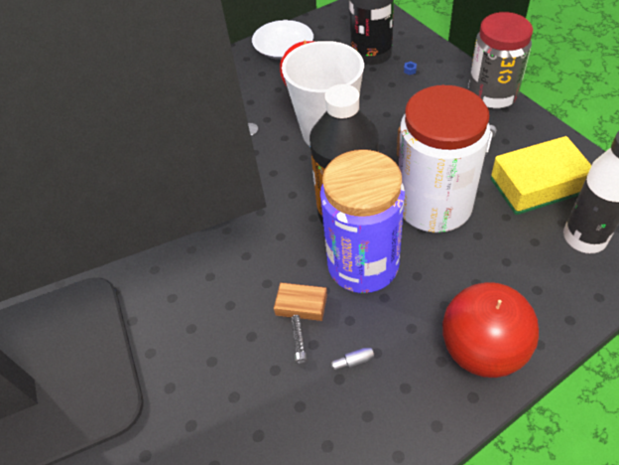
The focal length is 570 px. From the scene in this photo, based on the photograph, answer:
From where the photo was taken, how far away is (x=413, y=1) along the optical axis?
253.8 cm

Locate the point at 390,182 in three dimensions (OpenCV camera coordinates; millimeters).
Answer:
(68, -42, 474)

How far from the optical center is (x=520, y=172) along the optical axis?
597 millimetres

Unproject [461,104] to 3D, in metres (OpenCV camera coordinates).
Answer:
(0.142, -0.119, 0.523)

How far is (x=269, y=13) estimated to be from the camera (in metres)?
1.067

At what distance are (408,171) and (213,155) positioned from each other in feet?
0.694

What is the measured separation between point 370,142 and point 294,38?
0.368m

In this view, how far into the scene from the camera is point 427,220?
58.5cm

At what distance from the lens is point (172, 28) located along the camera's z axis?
1.108 feet

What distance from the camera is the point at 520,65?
66.0 cm

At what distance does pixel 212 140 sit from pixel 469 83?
431 millimetres

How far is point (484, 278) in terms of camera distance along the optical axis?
0.564m

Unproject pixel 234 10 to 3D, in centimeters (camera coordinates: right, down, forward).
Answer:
(-13.1, -39.1, 102.4)

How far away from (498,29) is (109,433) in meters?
0.579

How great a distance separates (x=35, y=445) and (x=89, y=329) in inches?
4.25

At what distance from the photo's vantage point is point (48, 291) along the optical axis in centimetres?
60.0

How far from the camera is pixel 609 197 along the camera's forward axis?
50.5 cm
